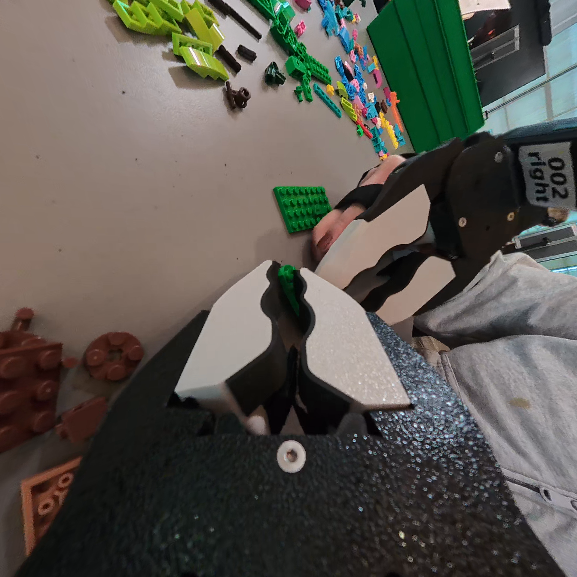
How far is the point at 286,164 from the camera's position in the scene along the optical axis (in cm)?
18.2

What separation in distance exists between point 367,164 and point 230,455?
0.35 meters

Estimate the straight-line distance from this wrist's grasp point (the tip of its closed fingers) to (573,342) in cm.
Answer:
33.2

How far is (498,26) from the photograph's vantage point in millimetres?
1966

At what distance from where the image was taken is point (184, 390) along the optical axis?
65mm

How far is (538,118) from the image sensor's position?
14.820 ft

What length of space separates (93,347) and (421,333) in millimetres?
419

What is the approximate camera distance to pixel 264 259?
0.15m

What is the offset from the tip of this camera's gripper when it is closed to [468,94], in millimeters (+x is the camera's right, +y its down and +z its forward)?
(344, -360, 320)

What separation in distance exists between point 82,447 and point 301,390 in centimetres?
6.9

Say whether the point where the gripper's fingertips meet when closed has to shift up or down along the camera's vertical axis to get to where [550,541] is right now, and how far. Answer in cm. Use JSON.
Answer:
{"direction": "down", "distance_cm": 19.4}

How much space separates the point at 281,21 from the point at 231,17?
0.213 ft

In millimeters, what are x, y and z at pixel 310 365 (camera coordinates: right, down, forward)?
(7, 23, 73)

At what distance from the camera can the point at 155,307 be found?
97mm

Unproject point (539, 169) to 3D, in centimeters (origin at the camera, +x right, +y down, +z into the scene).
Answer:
(14.3, -6.8, 13.8)

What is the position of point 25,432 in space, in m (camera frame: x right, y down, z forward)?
(-0.066, 0.037, 0.061)

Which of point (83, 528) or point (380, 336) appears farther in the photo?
point (380, 336)

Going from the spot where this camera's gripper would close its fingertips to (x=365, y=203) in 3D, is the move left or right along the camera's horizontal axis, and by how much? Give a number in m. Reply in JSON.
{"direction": "right", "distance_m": 0.049}

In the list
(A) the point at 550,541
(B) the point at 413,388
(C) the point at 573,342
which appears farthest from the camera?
(C) the point at 573,342

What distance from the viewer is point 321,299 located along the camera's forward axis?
0.10 meters

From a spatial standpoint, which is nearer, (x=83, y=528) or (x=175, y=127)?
(x=83, y=528)

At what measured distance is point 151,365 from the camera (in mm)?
72

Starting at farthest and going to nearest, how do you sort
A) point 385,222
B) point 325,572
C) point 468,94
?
point 468,94, point 385,222, point 325,572

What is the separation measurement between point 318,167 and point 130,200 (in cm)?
16.7

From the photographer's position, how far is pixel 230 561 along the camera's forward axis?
0.123 feet

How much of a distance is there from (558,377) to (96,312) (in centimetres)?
38.1
